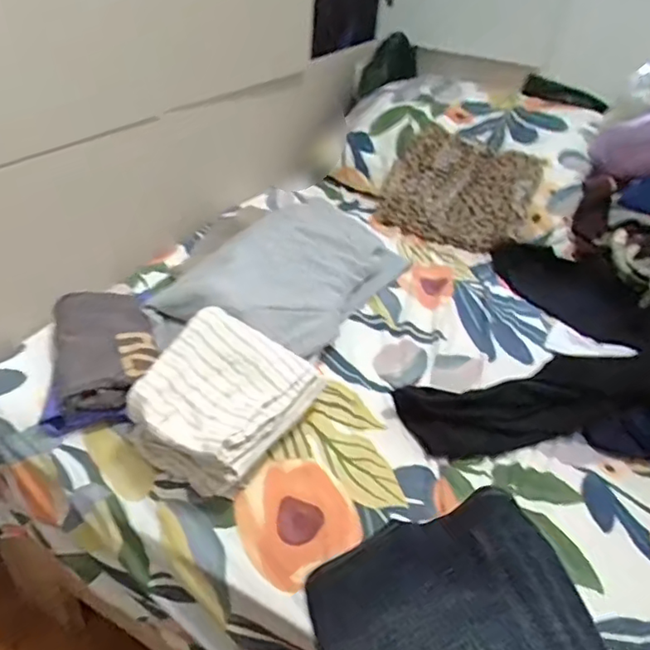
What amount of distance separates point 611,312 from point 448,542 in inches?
27.05

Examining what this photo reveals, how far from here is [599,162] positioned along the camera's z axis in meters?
1.19

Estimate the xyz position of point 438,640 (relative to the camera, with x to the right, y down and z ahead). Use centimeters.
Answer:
(7.9, 21.9, 41.1)

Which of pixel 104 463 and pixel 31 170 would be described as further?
pixel 31 170

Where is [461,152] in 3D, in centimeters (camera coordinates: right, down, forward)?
(28.3, -35.7, 122.8)

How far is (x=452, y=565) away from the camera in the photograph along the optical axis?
465mm

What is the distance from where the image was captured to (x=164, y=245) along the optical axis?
4.624 feet

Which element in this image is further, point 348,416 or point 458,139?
point 458,139

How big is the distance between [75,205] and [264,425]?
90.1cm

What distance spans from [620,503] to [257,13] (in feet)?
3.44

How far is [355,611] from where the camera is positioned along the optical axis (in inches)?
18.55

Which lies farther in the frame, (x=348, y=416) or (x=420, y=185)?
(x=420, y=185)

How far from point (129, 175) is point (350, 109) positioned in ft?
1.77

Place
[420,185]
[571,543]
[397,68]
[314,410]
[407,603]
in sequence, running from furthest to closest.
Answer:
[397,68]
[420,185]
[314,410]
[571,543]
[407,603]

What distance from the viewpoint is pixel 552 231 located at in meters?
1.14

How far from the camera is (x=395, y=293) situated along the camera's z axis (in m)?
1.06

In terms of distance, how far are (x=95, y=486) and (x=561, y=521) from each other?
22.27 inches

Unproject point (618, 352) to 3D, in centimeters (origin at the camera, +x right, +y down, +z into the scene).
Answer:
(44.9, 4.3, 90.8)

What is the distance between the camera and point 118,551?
71.6 cm

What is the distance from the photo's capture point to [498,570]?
44.2cm

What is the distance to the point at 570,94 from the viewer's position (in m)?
1.42

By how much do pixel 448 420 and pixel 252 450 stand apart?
290 millimetres

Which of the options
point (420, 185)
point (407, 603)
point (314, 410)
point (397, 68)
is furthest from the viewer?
point (397, 68)
